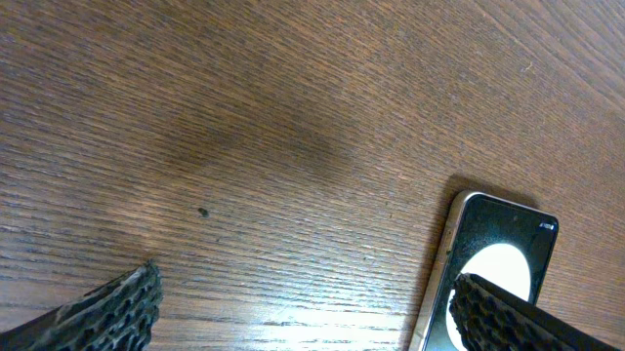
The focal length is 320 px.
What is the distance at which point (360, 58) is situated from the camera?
0.118 metres

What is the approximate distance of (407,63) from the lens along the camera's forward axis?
0.127 meters

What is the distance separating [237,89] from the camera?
0.103 meters

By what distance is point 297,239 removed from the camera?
11.7 cm

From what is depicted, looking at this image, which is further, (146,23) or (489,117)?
(489,117)

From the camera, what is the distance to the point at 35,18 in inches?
3.20

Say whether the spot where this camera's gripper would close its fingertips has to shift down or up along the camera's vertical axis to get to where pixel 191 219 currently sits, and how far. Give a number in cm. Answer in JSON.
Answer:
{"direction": "up", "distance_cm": 2.0}

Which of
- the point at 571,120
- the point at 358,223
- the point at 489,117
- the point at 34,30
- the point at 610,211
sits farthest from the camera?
the point at 610,211

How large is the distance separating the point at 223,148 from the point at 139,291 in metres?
0.047

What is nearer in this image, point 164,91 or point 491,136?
point 164,91

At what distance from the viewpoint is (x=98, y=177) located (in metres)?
0.091

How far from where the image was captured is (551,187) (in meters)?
0.173

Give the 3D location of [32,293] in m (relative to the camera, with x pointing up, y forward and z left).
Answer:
(-0.033, 0.088, 0.078)

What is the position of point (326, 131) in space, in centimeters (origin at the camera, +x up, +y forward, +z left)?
(1.7, 11.6, -0.5)

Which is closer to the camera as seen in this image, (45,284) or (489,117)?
(45,284)

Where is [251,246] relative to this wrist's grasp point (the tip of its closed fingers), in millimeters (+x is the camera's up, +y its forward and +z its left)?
(9, 15, 20)

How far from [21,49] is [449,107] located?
0.146 m

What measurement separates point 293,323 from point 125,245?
6.6 cm

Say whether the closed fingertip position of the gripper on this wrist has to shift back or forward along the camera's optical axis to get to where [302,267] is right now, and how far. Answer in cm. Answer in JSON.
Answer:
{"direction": "forward", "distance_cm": 2.4}

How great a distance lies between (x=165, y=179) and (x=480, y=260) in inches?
5.39

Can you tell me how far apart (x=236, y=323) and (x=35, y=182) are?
0.075 metres

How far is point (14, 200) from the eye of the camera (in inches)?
3.30

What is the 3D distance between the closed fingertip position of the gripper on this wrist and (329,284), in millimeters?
31

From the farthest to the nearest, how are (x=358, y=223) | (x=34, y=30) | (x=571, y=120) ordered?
1. (x=571, y=120)
2. (x=358, y=223)
3. (x=34, y=30)

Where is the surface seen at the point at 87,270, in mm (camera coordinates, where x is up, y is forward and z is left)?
(-28, 92, 66)

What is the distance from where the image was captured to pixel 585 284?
0.199m

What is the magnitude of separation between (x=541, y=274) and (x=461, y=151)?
0.273 ft
